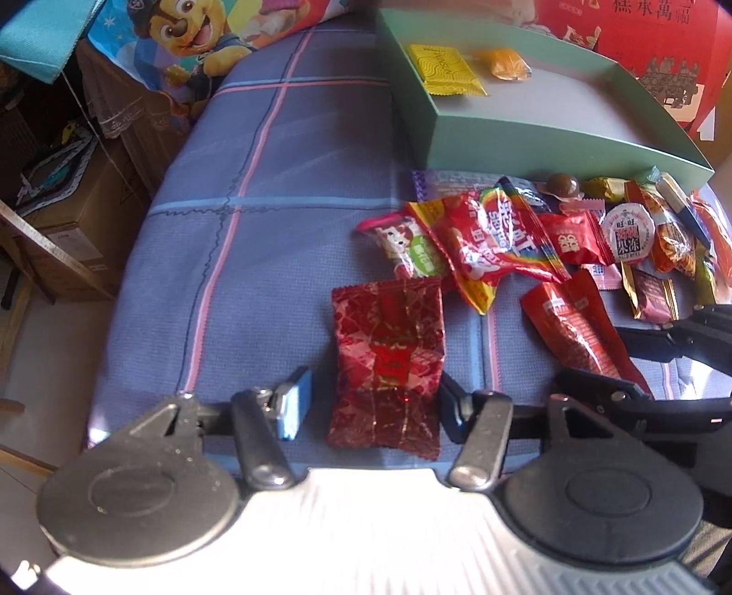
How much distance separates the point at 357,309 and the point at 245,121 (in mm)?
216

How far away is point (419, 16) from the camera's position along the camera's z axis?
0.970 ft

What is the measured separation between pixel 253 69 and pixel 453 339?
1.158ft

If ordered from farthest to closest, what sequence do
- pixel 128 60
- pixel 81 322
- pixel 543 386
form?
pixel 81 322
pixel 128 60
pixel 543 386

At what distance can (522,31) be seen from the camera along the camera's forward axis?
12.09 inches

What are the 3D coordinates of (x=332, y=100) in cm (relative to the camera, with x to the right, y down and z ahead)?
(-3.4, -17.7, 27.6)

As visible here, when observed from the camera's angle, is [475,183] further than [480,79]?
No

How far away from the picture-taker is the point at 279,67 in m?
0.309

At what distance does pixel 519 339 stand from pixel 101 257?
71.7 cm

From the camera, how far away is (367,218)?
215mm

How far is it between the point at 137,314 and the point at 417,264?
0.175m

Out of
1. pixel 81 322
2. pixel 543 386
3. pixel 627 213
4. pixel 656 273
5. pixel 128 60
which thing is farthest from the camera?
pixel 81 322

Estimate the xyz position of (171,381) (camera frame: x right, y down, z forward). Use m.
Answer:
(-0.109, 0.048, 0.162)

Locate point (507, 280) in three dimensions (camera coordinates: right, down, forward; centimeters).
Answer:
(8.7, -0.9, 20.2)

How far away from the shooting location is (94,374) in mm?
618

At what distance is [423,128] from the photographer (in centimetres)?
21.2

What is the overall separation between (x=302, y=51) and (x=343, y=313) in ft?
1.153

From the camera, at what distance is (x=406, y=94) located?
0.783 feet

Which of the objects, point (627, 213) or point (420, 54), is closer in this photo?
point (627, 213)

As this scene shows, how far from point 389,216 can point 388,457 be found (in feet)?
0.460

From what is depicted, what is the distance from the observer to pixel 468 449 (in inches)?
2.76

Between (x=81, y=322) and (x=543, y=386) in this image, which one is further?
(x=81, y=322)

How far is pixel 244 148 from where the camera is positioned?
9.57 inches
